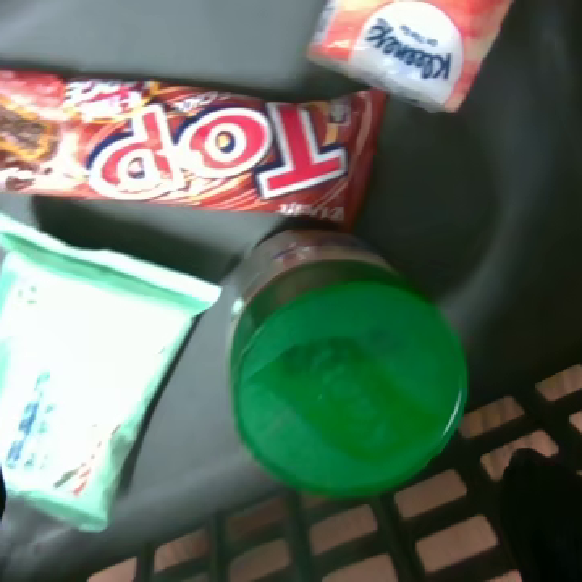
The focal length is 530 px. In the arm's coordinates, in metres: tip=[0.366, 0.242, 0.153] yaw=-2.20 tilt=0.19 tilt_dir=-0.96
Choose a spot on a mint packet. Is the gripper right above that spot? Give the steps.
Mint packet: pixel (94, 309)
Spot straight below the gripper: (233, 367)
Gap right in the image: about -0.050 m
Gap up in the image: about -0.001 m
Image right, in the arm's axes = (cos(yaw), sin(yaw)) = (cos(-2.20), sin(-2.20)) = (-0.589, -0.808)
Image up, in the arm's axes = (-sin(yaw), cos(yaw)) = (0.808, -0.589)
Move = gap right * image right + gap up * image up = -0.050 * (-0.589, -0.808) + (-0.001) * (0.808, -0.589) = (0.029, 0.041) m
Target = tip + move = (0.366, 0.242) + (0.029, 0.041) = (0.395, 0.283) m
Distance to move = sqrt(0.029^2 + 0.041^2) = 0.050 m
Lined up (within 0.02 m)? 0.050 >= 0.02, so no
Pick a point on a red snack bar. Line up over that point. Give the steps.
Red snack bar: pixel (23, 131)
Spot straight below the gripper: (233, 367)
Gap right in the image: about -0.072 m
Gap up in the image: about 0.061 m
Image right, in the arm's axes = (cos(yaw), sin(yaw)) = (cos(-2.20), sin(-2.20)) = (-0.589, -0.808)
Image up, in the arm's axes = (-sin(yaw), cos(yaw)) = (0.808, -0.589)
Move = gap right * image right + gap up * image up = -0.072 * (-0.589, -0.808) + 0.061 * (0.808, -0.589) = (0.092, 0.022) m
Target = tip + move = (0.366, 0.242) + (0.092, 0.022) = (0.458, 0.264) m
Distance to move = sqrt(0.092^2 + 0.022^2) = 0.095 m
Lined up already (within 0.02 m)? 0.095 >= 0.02, so no
